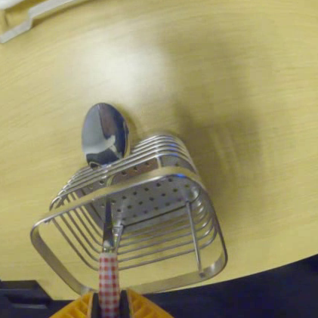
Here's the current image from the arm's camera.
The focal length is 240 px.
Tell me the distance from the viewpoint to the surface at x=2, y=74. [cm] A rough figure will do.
18 cm.

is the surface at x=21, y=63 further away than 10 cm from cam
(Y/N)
Y.

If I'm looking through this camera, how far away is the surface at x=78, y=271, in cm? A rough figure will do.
26 cm.

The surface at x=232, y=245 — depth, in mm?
255 mm.

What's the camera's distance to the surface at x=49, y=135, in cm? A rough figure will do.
20 cm.

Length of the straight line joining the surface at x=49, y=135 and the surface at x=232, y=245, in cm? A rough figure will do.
24 cm.

